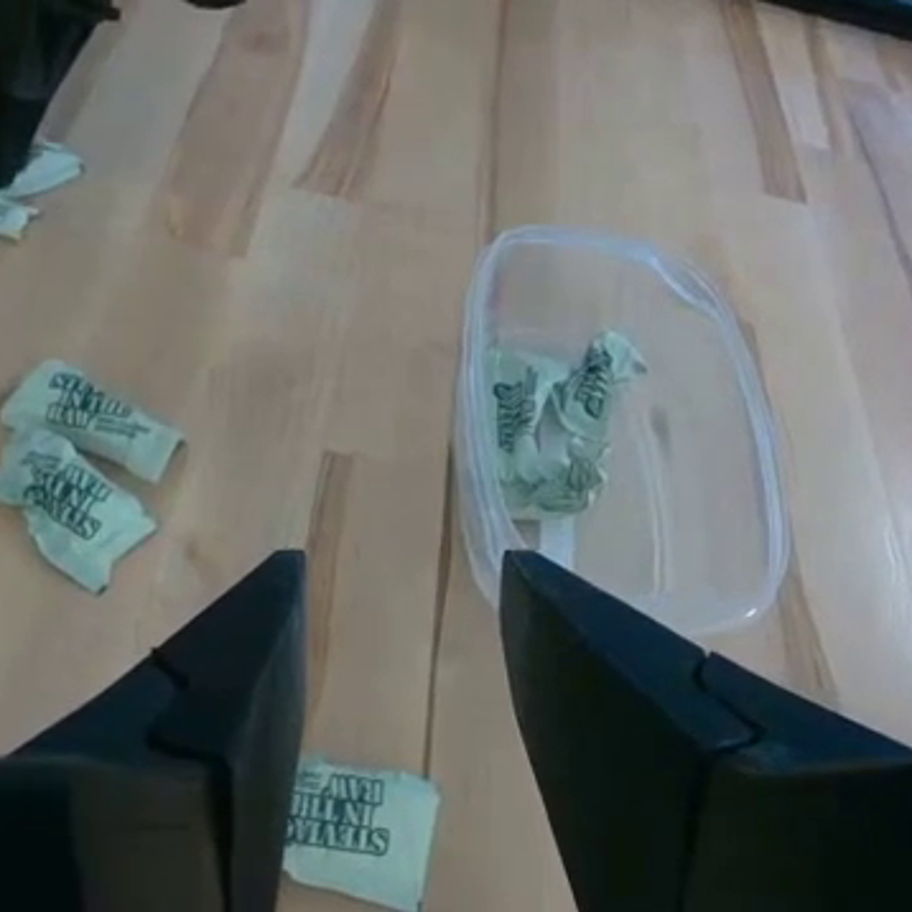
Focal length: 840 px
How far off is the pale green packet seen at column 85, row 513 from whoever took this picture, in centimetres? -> 24.6cm
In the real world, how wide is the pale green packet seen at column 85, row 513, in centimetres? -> 2.7cm
